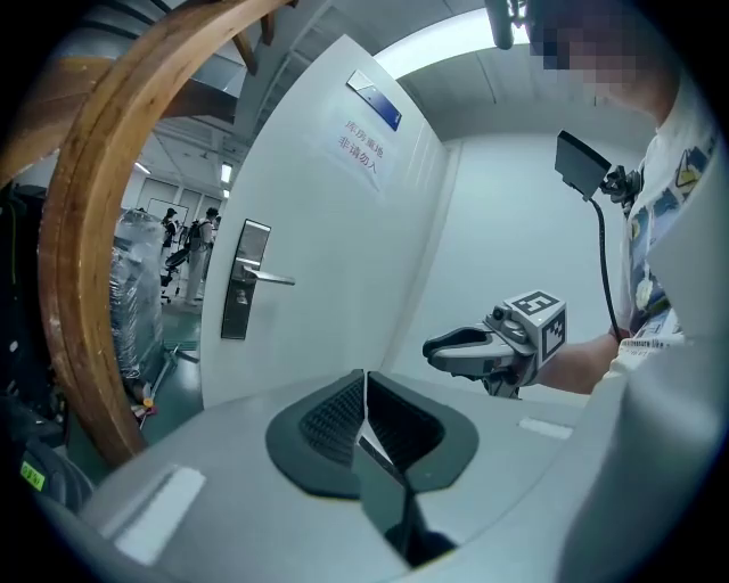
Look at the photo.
Operator: How far off is the spot at pixel (330, 136) from whoever took this picture? Use inches. Tell me briefly.
Robot: 16.4 inches or so.
Operator: Check whether the distance from the camera to the spot at pixel (367, 338) is below 70 inches.
Robot: Yes
Operator: How far off is the spot at pixel (329, 212) from whoever took this picture? Use inches. Tell me briefly.
Robot: Roughly 19.6 inches.
Operator: What's the z-distance of the spot at pixel (452, 384) from the camera? Use inches. Tell me briefly.
Robot: Roughly 27.7 inches from the viewpoint.
Operator: How far off is the spot at pixel (457, 226) from whoever took this picture? Use inches. Tell me briefly.
Robot: About 30.7 inches from the camera.
